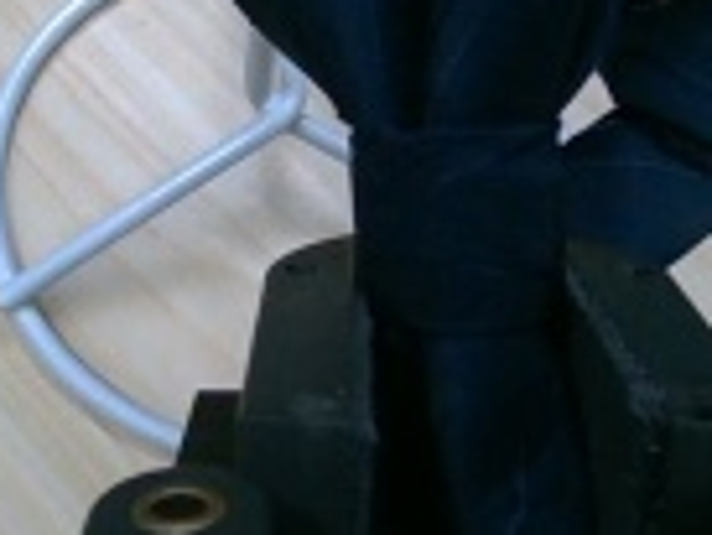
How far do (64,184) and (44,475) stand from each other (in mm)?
66

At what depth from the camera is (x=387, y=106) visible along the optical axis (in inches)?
3.43

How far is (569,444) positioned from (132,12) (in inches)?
8.23

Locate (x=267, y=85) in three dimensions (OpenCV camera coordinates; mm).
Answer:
(-21, -43, 269)

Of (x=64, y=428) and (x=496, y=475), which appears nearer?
(x=496, y=475)

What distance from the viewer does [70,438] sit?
0.23 metres

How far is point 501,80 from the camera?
86 mm

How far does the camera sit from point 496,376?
0.303ft

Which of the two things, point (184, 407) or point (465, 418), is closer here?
point (465, 418)

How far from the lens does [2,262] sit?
239mm

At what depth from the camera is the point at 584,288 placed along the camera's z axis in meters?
0.09

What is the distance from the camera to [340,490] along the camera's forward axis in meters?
0.07

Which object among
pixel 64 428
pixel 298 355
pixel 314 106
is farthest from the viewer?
pixel 314 106

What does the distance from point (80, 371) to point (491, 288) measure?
6.13 inches

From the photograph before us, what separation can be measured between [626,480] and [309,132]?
187 millimetres

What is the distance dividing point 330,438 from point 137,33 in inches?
8.41

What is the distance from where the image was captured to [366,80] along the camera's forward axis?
0.09 meters

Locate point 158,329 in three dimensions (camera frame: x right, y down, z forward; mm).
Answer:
(-42, 13, 243)

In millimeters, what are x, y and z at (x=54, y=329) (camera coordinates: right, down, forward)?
(-63, 13, 237)

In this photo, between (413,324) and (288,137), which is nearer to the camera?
(413,324)

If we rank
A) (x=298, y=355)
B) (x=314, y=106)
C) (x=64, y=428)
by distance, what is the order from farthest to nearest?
(x=314, y=106) → (x=64, y=428) → (x=298, y=355)

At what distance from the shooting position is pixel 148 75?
267 millimetres

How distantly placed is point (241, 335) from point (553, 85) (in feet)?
0.54
